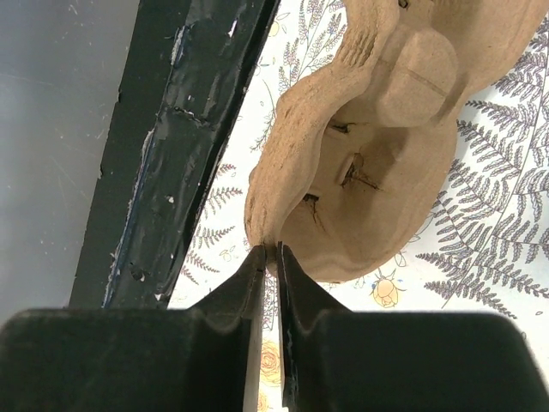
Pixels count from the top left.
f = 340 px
- measured depth of pixel (48, 63): 35.6 centimeters
- estimated depth of pixel (494, 223): 18.6 centimeters
- camera-to-pixel (119, 44) distance: 30.4 centimeters
- pixel (446, 190) camera range: 19.5 centimeters
- dist pixel (48, 63) to pixel (504, 147): 42.5 centimeters
- distant one of pixel (472, 193), pixel (46, 123): pixel (46, 123)
